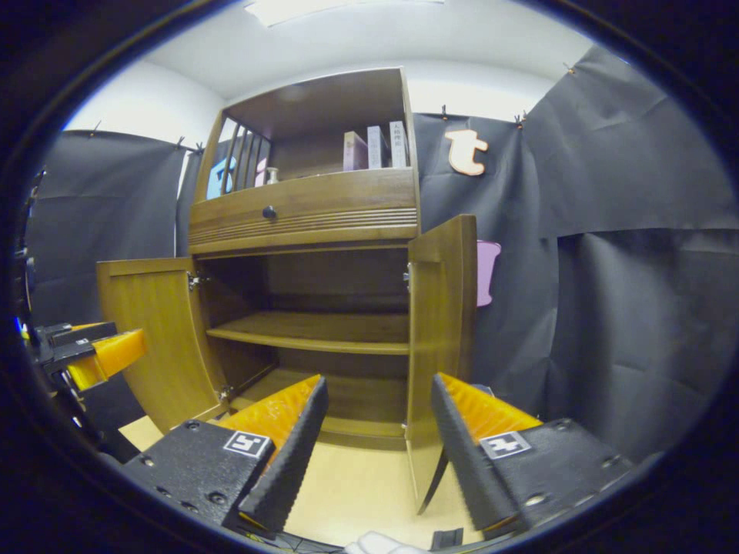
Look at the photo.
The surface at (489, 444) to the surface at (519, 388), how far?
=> 115.6 cm
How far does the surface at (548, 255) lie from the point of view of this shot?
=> 85.7 cm
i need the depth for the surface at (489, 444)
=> 5.9 cm
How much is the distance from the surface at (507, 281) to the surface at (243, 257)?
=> 101.6 cm
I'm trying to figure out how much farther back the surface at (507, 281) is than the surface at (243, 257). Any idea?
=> 15.7 cm
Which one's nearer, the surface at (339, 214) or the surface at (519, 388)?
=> the surface at (339, 214)
